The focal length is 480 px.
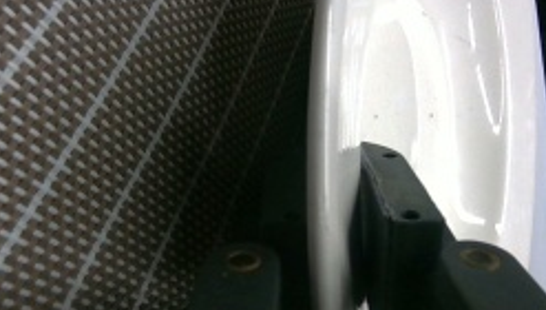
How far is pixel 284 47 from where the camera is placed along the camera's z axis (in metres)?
0.120

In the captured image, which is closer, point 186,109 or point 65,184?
point 65,184

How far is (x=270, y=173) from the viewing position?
9.1 centimetres

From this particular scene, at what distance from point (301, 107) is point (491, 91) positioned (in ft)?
0.426

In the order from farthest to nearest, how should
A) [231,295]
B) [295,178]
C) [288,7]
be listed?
[288,7]
[295,178]
[231,295]

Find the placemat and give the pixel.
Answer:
(25, 107)

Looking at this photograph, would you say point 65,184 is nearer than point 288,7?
Yes

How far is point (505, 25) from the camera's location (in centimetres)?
19.7

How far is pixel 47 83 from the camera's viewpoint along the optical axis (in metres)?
0.068

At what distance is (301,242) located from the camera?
0.262ft

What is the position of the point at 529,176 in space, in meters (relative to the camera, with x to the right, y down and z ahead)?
(0.119, 0.010, 0.218)

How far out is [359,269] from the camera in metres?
0.085

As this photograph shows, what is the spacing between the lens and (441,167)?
0.196 m

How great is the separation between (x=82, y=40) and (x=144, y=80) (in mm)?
13

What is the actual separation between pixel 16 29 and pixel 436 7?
15.1 cm

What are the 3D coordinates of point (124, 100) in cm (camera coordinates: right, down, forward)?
(-2.4, -0.9, 8.0)

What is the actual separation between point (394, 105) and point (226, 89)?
0.079 metres

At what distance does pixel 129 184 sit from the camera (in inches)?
3.21
